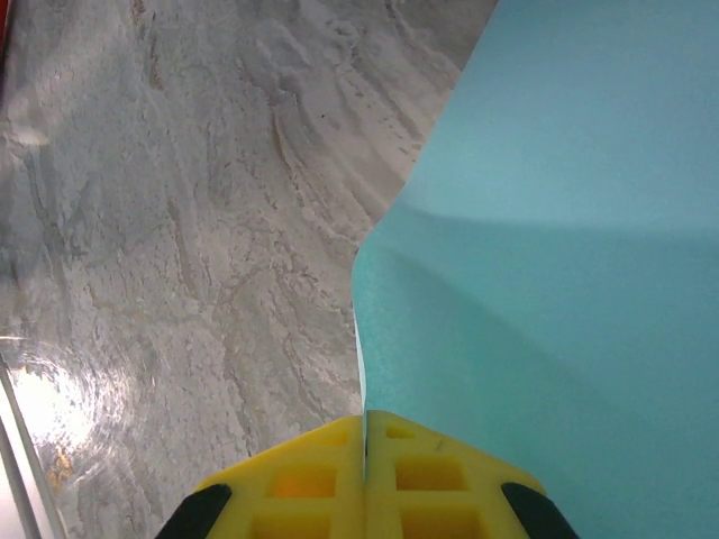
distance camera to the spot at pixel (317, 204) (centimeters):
14.3
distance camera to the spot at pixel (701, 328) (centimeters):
8.7
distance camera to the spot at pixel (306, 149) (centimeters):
15.0
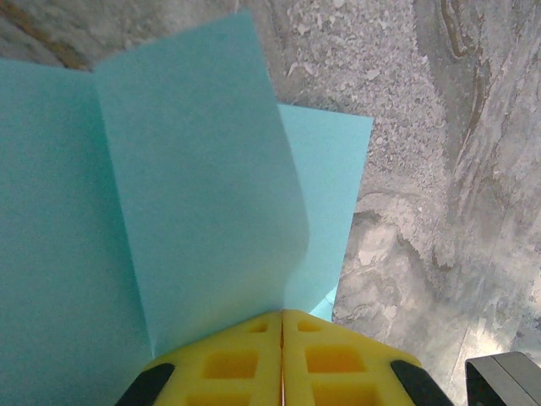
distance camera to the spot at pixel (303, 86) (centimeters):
7.7
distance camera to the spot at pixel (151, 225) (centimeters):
6.0
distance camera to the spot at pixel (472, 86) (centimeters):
14.0
